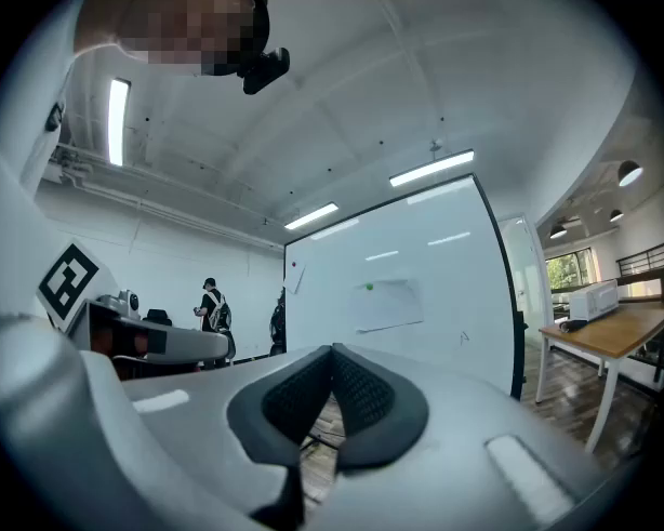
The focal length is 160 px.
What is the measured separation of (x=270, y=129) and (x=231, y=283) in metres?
2.855

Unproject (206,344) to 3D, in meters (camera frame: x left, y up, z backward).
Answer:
(0.104, -0.066, -0.108)

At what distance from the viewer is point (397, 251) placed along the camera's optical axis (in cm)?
68.0

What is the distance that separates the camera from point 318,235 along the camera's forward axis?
0.969m

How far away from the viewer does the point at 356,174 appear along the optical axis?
9.610 feet

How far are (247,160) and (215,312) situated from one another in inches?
97.67

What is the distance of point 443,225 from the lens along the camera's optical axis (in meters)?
0.577

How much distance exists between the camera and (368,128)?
6.631ft

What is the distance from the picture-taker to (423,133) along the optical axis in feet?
6.635

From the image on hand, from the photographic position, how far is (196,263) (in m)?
2.508

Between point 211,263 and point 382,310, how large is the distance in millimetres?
3278

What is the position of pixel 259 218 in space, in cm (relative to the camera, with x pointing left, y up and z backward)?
(165.7, 105.3, -344.3)

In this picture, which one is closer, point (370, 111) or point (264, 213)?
point (370, 111)

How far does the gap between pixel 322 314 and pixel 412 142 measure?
305.4 cm

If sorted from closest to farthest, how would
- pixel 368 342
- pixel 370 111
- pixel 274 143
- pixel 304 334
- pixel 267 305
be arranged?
1. pixel 368 342
2. pixel 304 334
3. pixel 370 111
4. pixel 274 143
5. pixel 267 305

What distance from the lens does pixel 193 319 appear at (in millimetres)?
2323

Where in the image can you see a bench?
(618, 331)

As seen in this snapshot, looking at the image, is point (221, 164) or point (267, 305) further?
point (267, 305)
